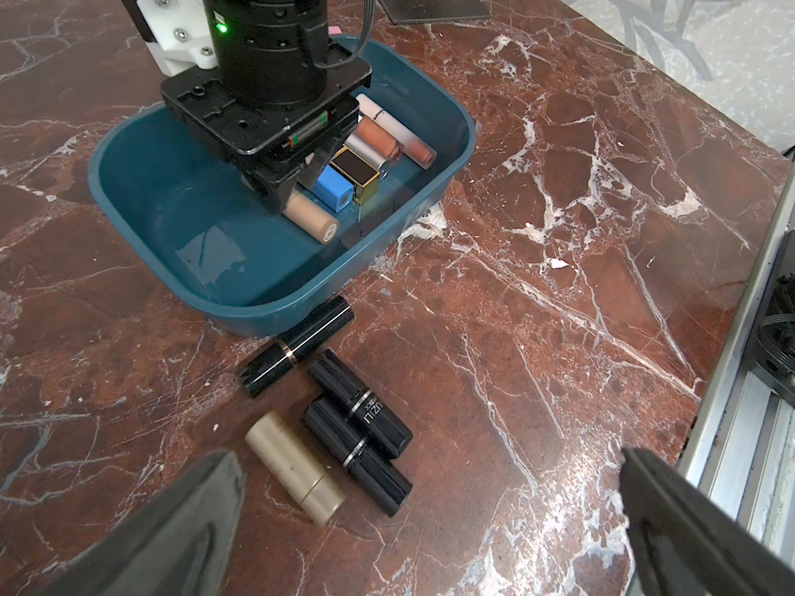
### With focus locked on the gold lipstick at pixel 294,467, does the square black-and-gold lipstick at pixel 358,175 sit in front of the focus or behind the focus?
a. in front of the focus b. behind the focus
b

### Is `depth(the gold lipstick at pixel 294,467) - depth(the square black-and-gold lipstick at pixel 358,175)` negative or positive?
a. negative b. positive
a

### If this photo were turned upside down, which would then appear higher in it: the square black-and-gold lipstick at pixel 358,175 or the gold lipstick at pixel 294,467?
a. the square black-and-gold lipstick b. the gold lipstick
b

